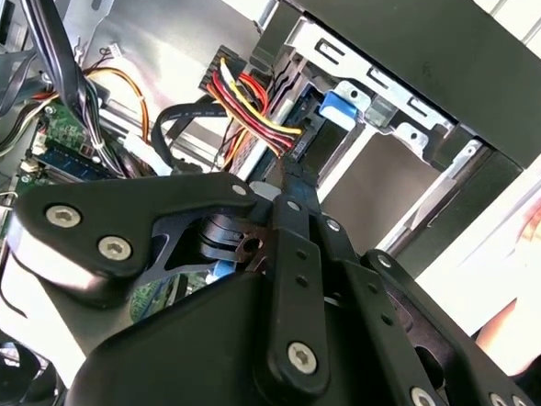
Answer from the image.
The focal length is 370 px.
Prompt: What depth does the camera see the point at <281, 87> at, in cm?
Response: Around 21.7 cm.

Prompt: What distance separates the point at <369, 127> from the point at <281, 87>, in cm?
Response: Around 6.8 cm.

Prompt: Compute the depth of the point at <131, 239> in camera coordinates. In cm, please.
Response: Around 7.5 cm.

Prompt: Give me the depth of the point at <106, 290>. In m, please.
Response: Around 0.067 m.

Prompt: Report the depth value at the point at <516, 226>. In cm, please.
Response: Around 38.6 cm.

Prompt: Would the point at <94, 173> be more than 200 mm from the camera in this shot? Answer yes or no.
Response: Yes.

